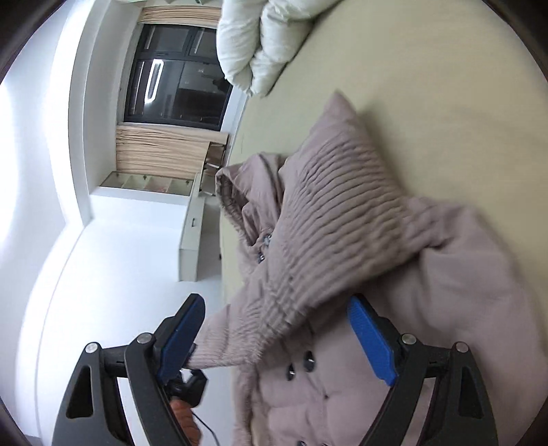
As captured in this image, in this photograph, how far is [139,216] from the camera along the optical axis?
2254 mm

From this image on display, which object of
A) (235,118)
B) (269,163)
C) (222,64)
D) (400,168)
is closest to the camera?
(400,168)

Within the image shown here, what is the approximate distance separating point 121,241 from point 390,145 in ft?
9.045

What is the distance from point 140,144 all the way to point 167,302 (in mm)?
2191

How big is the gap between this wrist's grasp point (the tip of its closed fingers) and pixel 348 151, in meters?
0.113

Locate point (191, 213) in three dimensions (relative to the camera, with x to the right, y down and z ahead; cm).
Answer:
(-90.2, -26.1, 215.5)

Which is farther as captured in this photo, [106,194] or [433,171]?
[106,194]

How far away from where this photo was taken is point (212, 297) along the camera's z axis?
205.9 centimetres

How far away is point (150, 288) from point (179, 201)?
111.8cm

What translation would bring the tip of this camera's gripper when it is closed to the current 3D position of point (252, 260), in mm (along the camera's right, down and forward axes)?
(-47, 13, 306)

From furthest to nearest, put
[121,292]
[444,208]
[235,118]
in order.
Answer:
[235,118]
[121,292]
[444,208]

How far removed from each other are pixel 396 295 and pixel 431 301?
2.8 cm

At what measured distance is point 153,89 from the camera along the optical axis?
2050 mm

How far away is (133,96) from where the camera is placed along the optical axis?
6.570 feet

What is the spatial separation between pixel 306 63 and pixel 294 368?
0.565 meters

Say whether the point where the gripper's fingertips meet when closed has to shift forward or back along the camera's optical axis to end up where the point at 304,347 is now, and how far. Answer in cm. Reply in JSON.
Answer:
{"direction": "forward", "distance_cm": 9.0}

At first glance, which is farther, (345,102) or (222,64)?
(222,64)

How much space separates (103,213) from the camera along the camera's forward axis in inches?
81.68

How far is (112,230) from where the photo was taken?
2124 millimetres

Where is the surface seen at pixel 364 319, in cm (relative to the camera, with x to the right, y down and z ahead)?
(4.6, 4.2, 9.5)

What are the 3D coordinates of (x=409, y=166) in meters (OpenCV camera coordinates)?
(0.100, -0.053, 0.127)

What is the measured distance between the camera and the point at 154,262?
6.849 ft

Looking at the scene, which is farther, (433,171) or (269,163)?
(269,163)

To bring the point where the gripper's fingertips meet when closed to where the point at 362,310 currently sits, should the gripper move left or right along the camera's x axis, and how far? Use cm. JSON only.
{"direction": "right", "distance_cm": 4.5}

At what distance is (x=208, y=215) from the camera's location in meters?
2.485

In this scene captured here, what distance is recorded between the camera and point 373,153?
138 mm

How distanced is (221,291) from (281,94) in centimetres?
201.4
